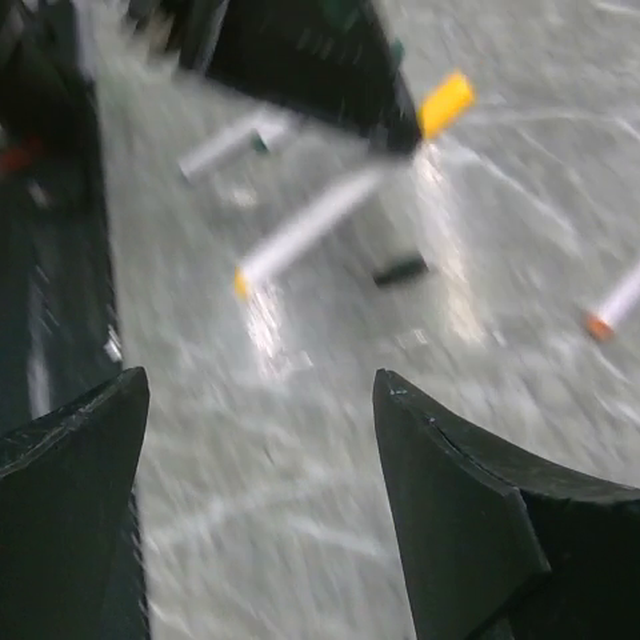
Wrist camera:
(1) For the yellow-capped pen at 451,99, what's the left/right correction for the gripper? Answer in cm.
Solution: Right: 6.6 centimeters
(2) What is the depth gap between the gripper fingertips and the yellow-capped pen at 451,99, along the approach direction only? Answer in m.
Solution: Approx. 0.097 meters
